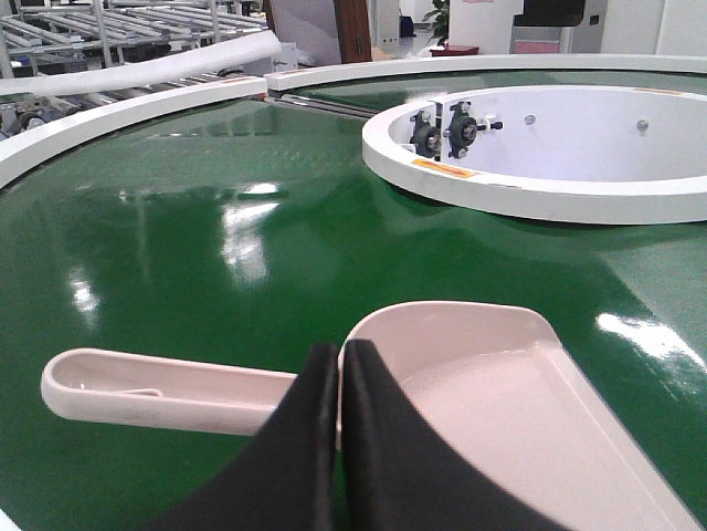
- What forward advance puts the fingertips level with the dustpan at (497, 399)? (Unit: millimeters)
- 168 mm
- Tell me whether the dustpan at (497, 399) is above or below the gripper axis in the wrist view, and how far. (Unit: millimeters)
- 136 mm down
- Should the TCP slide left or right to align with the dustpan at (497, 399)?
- Right
